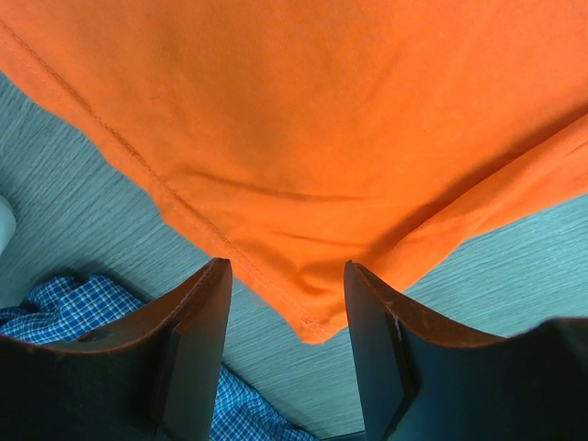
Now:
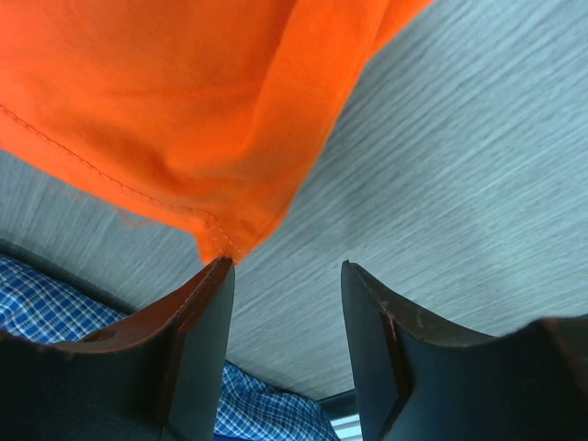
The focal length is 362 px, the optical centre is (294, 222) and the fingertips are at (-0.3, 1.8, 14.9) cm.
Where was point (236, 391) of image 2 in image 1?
[267, 424]
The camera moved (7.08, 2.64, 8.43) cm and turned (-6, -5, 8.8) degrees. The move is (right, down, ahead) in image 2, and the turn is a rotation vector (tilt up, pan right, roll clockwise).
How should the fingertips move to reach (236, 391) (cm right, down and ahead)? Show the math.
Match in image 1: (267, 424)
Lens distortion: small
With the camera's turn undone = (267, 424) rotated by (6, 5, -8.8) degrees = (326, 376)
Shift in x = 326 - 236 = 90 px
Pixels from centre = 326 - 294 = 32 px
Depth = (focal length * move right - pixels from centre * move ahead) / shift = (362 * 7.08 - 32 * 8.43) / 90 = (2562.96 - 269.76) / 90 = 2293.2 / 90 = 25.5 cm
Right of the camera = (x - centre x) * depth / focal length = (236 - 294) * 25.5 / 362 = -4.1 cm
Down from the camera = (y - centre y) * depth / focal length = (391 - 222) * 25.5 / 362 = 11.9 cm
Offset = (right, down, depth) - fingertips = (-4.1, 11.9, 25.5) - (-0.3, 1.8, 14.9) = (-3.8, 10.1, 10.6) cm
Would the fingertips close on that exact spot? no
